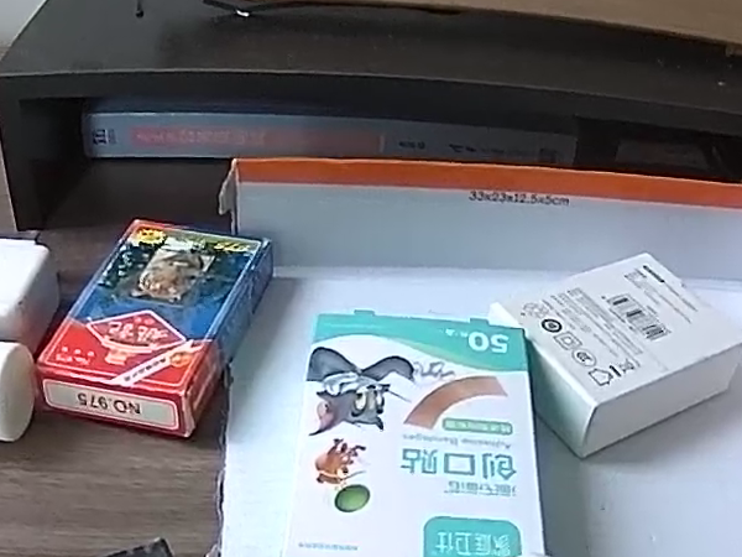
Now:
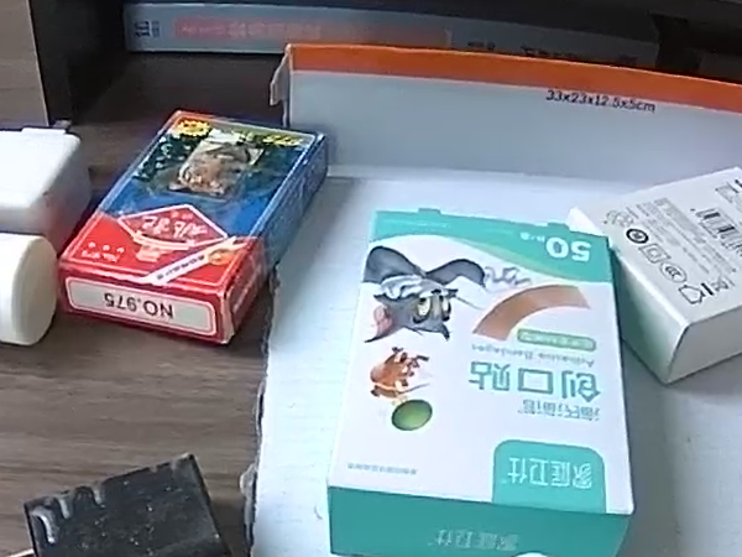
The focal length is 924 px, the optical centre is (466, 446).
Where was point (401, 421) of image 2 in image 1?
[342, 504]
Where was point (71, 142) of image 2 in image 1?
[41, 253]
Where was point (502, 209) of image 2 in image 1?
[429, 308]
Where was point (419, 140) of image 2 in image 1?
[356, 242]
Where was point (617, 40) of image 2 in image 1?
[538, 134]
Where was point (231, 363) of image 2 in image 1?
[194, 455]
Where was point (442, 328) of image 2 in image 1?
[376, 420]
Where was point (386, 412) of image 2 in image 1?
[330, 497]
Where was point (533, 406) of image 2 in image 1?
[458, 486]
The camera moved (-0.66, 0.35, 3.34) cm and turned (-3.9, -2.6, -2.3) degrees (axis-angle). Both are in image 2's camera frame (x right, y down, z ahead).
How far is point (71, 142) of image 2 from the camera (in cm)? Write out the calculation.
Same point in image 1: (41, 253)
Lens distortion: too large to triangulate
Depth by eye ~ 27.8 cm
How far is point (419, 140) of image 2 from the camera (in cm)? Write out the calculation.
Same point in image 1: (356, 242)
Lens distortion: too large to triangulate
Depth by eye ~ 31.7 cm
